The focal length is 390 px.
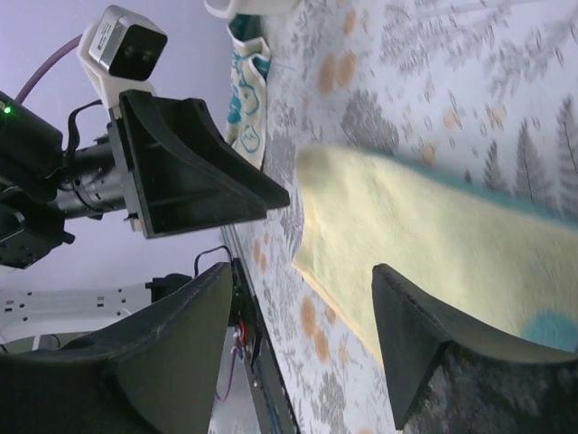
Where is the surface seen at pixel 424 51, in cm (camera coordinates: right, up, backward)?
(8.3, 10.1, -23.7)

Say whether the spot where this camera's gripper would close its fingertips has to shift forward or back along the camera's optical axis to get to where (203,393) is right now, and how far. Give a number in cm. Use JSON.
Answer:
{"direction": "back", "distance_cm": 4.3}

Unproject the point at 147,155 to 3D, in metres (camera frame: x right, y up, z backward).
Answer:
(-0.097, 0.042, -0.272)

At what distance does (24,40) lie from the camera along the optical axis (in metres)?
0.641

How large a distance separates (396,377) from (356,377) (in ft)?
0.696

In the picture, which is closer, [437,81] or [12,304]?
[437,81]

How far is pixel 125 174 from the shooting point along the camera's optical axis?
0.904ft

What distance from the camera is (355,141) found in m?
0.315

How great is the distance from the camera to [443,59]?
220mm

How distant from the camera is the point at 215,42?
71.0 cm

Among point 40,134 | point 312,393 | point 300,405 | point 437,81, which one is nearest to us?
point 437,81

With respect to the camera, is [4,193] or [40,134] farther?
[4,193]

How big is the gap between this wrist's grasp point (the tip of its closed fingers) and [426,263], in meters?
0.085

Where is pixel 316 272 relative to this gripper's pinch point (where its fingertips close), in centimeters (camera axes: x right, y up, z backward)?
(1.9, -2.9, -19.0)

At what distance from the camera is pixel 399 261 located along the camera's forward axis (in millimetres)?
225

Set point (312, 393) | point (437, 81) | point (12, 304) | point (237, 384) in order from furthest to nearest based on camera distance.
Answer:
1. point (237, 384)
2. point (12, 304)
3. point (312, 393)
4. point (437, 81)

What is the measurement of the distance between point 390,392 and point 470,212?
3.55 inches

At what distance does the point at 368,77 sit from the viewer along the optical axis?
30.0 centimetres

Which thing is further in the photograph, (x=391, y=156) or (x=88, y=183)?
(x=88, y=183)

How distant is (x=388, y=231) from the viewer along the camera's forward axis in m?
0.234

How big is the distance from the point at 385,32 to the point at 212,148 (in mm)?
156

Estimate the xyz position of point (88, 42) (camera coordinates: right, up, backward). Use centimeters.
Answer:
(-14.1, 12.2, -28.0)

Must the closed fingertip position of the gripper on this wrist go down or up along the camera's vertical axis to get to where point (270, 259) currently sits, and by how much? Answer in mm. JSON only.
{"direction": "down", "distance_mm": 39}

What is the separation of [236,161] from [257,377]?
0.368 m

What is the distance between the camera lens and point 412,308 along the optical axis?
0.094 metres

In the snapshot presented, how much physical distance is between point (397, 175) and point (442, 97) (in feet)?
0.168

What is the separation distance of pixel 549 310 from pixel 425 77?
0.155 m
